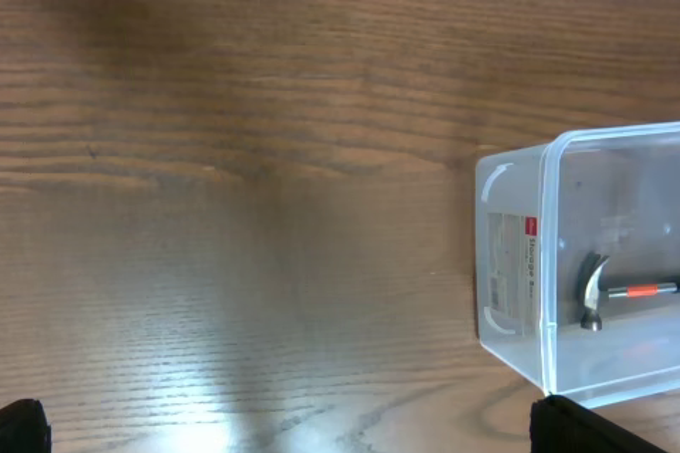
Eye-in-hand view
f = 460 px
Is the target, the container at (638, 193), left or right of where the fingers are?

right

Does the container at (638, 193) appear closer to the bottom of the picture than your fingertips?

no

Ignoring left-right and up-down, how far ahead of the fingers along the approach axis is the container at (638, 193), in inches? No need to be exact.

13 in

